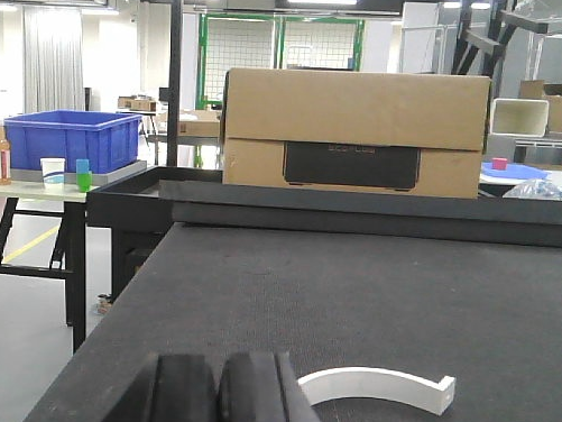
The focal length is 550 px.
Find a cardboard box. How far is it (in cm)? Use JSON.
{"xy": [355, 135], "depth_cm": 106.6}
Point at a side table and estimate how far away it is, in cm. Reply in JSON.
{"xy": [19, 192], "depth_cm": 170.8}
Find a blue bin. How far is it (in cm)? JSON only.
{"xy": [72, 139], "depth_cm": 185.9}
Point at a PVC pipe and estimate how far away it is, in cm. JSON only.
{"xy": [377, 385], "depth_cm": 47.0}
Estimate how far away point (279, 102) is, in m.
1.075
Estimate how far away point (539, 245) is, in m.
1.033
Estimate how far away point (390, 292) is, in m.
0.745
